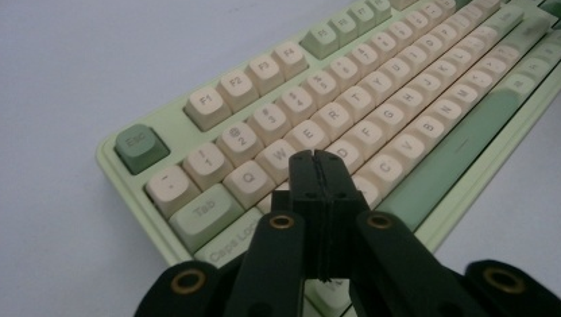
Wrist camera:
Give the depth of the surface at <300, 120> relative to the camera. (in meters) Reply in plain English.
Measured from the camera, the surface at <300, 120> is 0.152 m away.
Tell me the distance from the camera to the surface at <69, 171>. (in meters) Reply in plain English.
The surface at <69, 171> is at a depth of 0.166 m.
distance camera the surface at <250, 62>
(in meters) Reply in plain English.
Measured from the camera, the surface at <250, 62> is 0.160 m away.
Which one is closer to the lens, the surface at <140, 188> or the surface at <314, 99>, in this image? Reply in plain English.
Comparing how far the surface at <140, 188> and the surface at <314, 99> are from the camera, the nearer is the surface at <140, 188>.
If I'm looking through this camera, how far away is the surface at <150, 46> in meters? Reply in plain English.
The camera sees the surface at <150, 46> at a depth of 0.226 m.
If you measured straight from the surface at <250, 62> to the surface at <314, 99> with a ruler, what would you get in meters? Reply in plain English.
The segment joining the surface at <250, 62> and the surface at <314, 99> has a length of 0.041 m.
